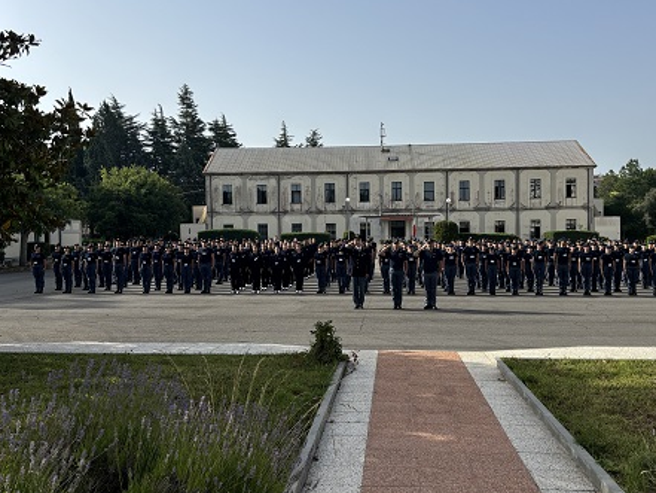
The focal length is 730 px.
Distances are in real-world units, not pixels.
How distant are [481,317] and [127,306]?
10.3 meters

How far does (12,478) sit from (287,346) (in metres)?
8.93

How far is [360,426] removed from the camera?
758cm

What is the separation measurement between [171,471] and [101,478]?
0.66 m

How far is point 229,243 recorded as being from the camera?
2858 centimetres

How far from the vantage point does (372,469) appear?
6154 millimetres

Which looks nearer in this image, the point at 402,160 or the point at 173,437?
the point at 173,437

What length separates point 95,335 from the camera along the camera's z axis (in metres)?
14.8

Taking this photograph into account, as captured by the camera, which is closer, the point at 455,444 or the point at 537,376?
the point at 455,444

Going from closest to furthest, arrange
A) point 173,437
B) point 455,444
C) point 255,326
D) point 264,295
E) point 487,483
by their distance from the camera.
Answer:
1. point 173,437
2. point 487,483
3. point 455,444
4. point 255,326
5. point 264,295

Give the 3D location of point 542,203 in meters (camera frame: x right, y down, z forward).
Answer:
(18.42, -3.71, 62.34)

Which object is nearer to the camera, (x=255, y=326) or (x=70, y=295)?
(x=255, y=326)

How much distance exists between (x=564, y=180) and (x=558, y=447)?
58397mm

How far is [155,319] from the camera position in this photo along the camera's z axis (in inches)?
699

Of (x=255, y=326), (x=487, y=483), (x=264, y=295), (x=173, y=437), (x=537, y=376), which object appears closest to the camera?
(x=173, y=437)

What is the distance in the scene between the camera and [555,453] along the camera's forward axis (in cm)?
661

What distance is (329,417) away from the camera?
7944 mm

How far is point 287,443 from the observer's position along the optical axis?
5890 millimetres

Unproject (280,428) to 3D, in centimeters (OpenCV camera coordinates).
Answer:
(-36, 136, 548)

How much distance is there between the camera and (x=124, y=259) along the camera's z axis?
26.9m

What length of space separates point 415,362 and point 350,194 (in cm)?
5432

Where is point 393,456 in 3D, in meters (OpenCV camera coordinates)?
(0.59, 1.88, 6.52)

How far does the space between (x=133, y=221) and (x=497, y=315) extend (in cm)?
4898
